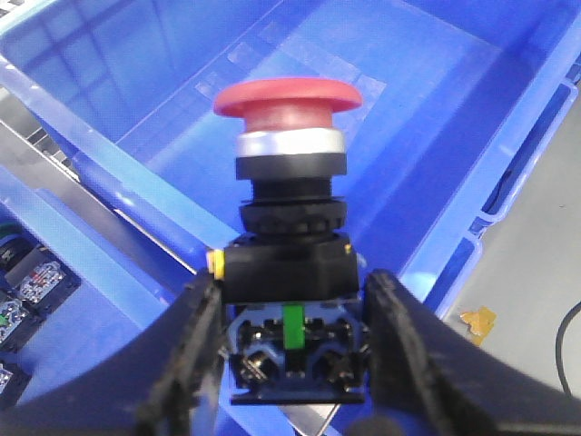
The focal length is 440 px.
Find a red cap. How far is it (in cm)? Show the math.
Location: (301, 102)
Opposite edges: (213, 108), (361, 99)
Size in pixels = sqrt((361 - 213)^2 + (108 - 99)^2) = 148 px
Physical size ≈ 3.7 cm
Distance from the camera = focal length * physical size / size in pixels = 440 * 3.7 / 148 = 11.0 cm
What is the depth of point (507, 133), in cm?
26.9
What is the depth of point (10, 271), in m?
0.356
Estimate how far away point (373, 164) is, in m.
0.450
